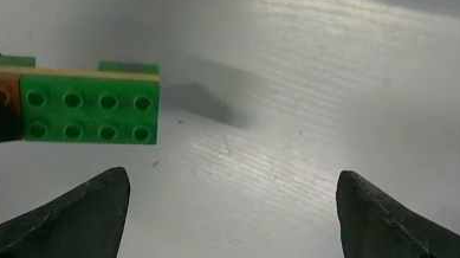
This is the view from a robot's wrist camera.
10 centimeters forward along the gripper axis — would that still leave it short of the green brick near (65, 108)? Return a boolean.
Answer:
False
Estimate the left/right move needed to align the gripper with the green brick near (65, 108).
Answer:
Roughly 80 millimeters left for the green brick near (65, 108).
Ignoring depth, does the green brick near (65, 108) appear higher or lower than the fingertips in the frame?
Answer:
The green brick near (65, 108) is higher in the frame.
